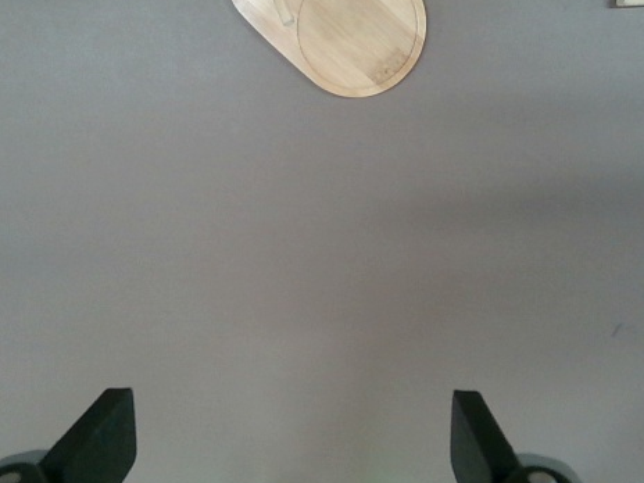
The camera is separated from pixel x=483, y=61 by 21.4 in.
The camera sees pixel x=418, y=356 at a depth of 25.7 in.
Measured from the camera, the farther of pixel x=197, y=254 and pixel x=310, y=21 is pixel x=197, y=254.
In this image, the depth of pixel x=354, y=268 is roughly 24.3 in.
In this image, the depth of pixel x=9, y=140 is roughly 22.9 in.
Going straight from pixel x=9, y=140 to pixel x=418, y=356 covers 20.7 in.
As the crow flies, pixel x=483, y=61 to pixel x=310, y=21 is 7.2 in.
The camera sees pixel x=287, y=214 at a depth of 23.6 in.
